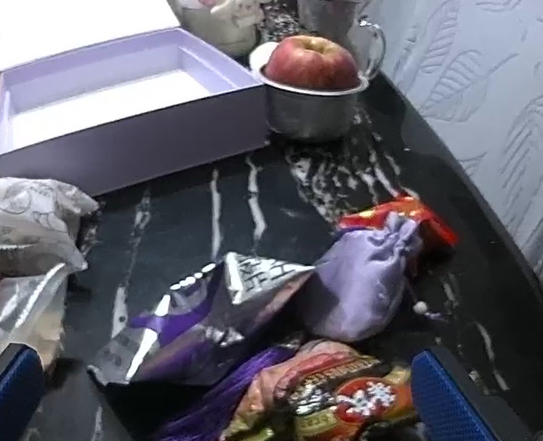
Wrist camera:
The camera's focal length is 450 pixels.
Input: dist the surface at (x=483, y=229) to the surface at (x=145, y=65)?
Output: 41.4 centimetres
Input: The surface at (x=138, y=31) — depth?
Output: 48.1 centimetres
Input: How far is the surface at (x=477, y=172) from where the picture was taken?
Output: 47.8 centimetres
